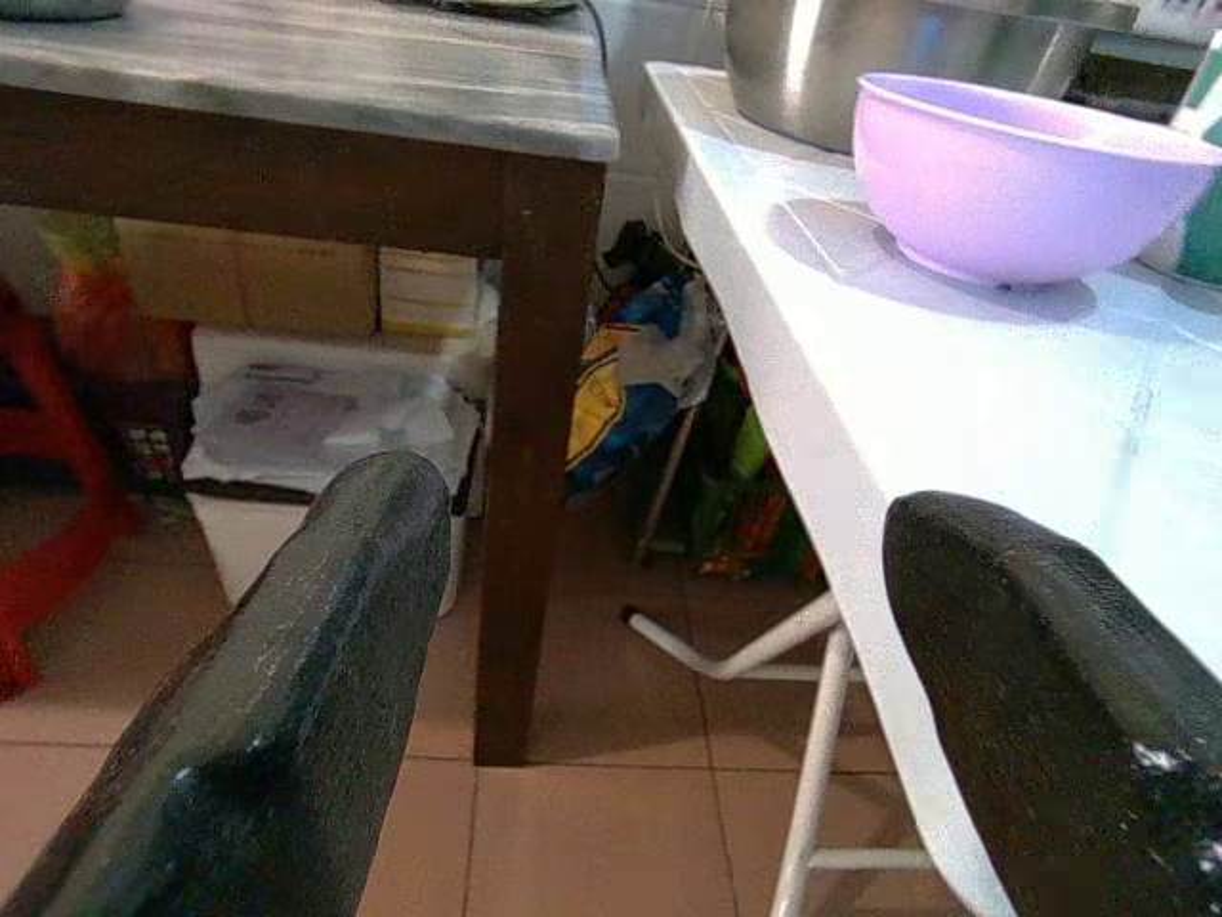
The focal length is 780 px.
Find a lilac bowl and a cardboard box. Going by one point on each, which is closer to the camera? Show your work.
Lilac bowl: pixel (999, 186), depth ≈ 29.0 cm
Cardboard box: pixel (193, 276), depth ≈ 96.4 cm
Compare the depths: 29.0 < 96.4
Closer: lilac bowl
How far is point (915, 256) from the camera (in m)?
0.342
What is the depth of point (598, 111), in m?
0.486
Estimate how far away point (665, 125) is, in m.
0.579
